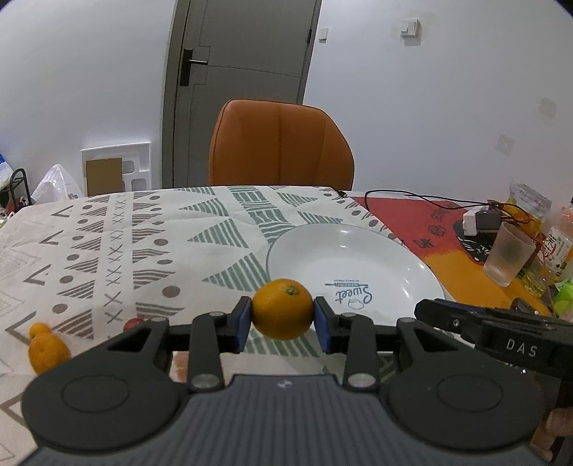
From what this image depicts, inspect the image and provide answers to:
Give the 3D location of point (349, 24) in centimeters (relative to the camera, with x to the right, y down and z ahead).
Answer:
(35.5, -115.7, 106.1)

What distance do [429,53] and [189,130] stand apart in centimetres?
133.8

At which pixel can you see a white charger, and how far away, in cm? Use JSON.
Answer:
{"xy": [473, 220], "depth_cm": 50.3}

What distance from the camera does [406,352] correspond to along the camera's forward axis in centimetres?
7.5

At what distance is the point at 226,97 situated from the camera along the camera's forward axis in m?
1.417

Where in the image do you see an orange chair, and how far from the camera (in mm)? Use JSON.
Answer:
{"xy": [279, 143], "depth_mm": 773}

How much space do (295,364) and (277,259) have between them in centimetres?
11.2

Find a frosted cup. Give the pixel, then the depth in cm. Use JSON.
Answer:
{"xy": [507, 253], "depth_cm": 34.9}

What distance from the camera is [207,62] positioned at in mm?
1251

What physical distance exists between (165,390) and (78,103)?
1.730 meters

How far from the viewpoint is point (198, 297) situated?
252 mm

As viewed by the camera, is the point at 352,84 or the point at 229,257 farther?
the point at 352,84

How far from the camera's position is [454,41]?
597 mm

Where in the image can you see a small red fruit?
(131, 323)

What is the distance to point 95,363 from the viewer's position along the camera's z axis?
5.5 cm

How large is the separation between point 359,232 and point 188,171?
1.472 meters

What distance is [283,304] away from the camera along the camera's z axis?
13.7 centimetres

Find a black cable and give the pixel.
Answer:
[442, 200]

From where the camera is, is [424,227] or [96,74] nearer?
[424,227]

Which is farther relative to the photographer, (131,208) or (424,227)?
(424,227)

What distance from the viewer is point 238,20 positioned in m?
1.159

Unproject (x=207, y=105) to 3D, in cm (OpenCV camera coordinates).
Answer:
(-45.3, -79.5, 140.1)

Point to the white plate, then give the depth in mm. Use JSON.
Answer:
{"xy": [394, 258], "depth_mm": 331}
